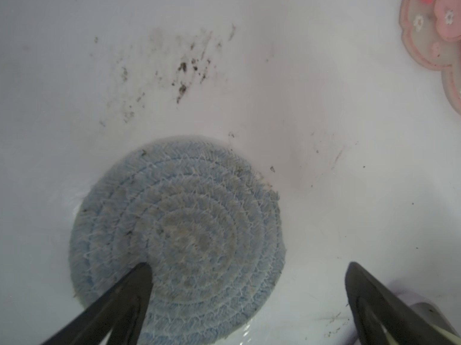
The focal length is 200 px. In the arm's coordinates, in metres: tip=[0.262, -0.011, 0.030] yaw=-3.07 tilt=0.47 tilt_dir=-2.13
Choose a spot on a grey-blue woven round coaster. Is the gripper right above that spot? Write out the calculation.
Grey-blue woven round coaster: pixel (179, 235)
Going straight down, the gripper lands at: (234, 251)
Error right in the picture ≈ -0.030 m
Error up in the picture ≈ 0.013 m
Picture right, in the arm's axes = (cos(yaw), sin(yaw)) = (cos(-3.07), sin(-3.07)) = (-0.997, -0.072)
Picture up, in the arm's axes = (-sin(yaw), cos(yaw)) = (0.072, -0.997)
Move = error right × picture right + error up × picture up = -0.030 × (-0.997, -0.072) + 0.013 × (0.072, -0.997) = (0.031, -0.011) m
Target = tip + move = (0.262, -0.011) + (0.031, -0.011) = (0.293, -0.022) m
Length of the move = √(0.031² + (-0.011)²) = 0.033 m
Lined up (within 0.02 m)? 0.033 ≥ 0.02, so no
